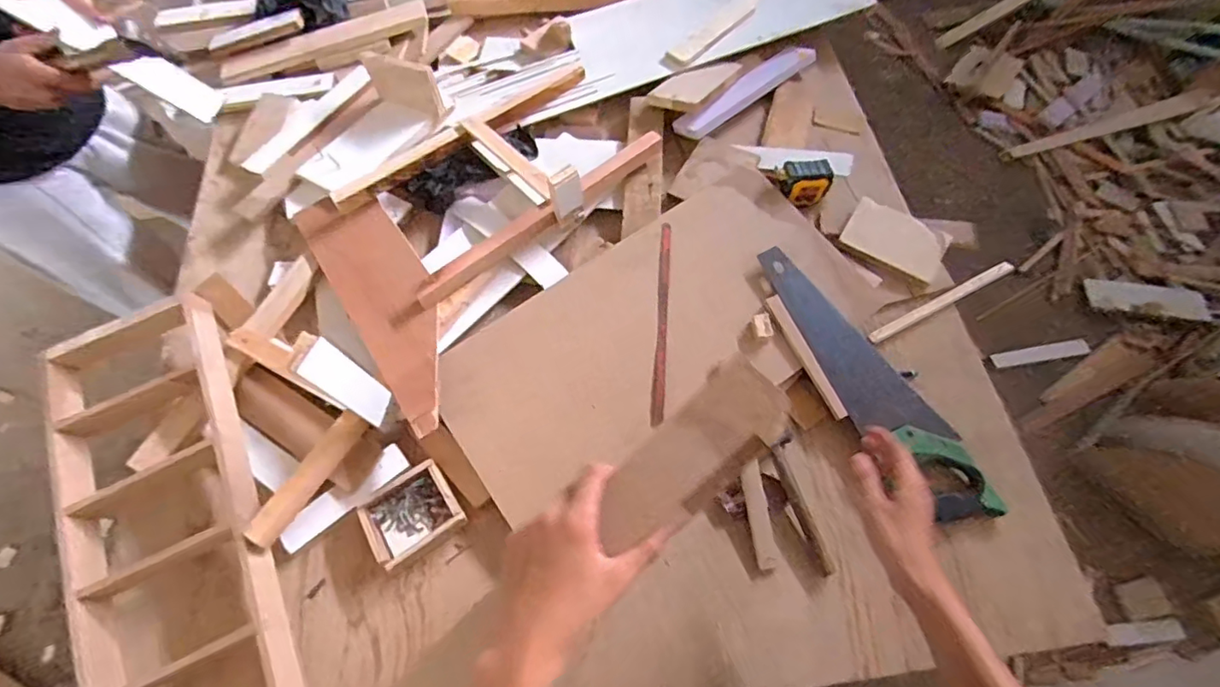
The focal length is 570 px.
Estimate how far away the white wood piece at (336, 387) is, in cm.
66.7
